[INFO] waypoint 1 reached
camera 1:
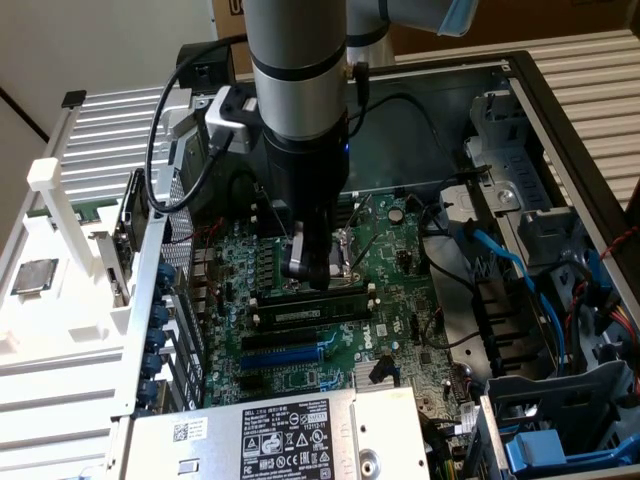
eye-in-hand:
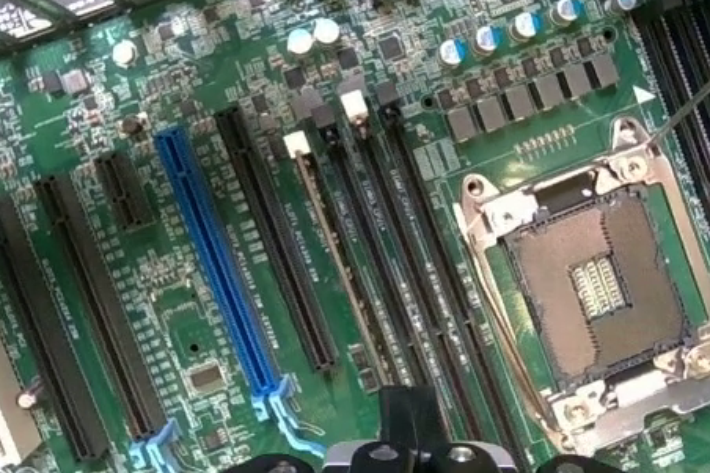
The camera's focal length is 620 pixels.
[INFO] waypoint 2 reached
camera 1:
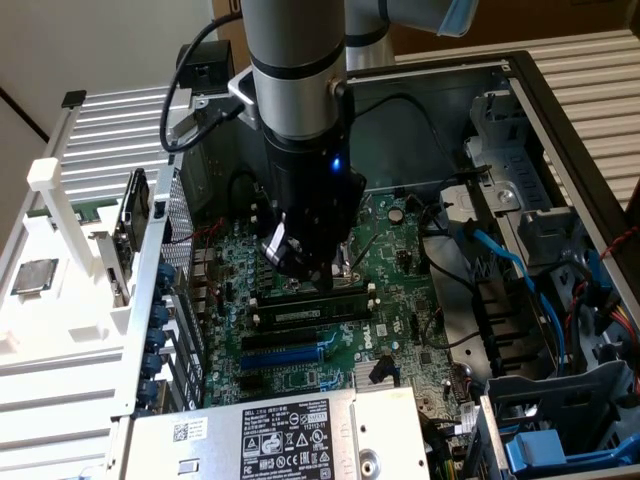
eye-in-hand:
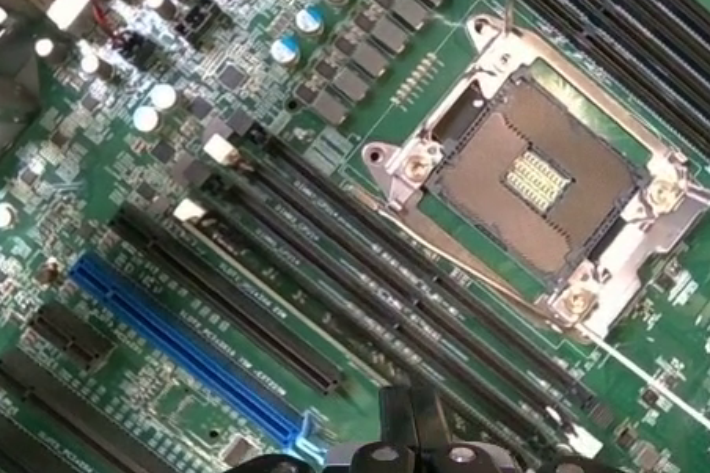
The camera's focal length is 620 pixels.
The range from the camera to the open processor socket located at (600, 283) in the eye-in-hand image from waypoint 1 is 8 inches.
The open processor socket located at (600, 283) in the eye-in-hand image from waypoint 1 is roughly 3 inches across.
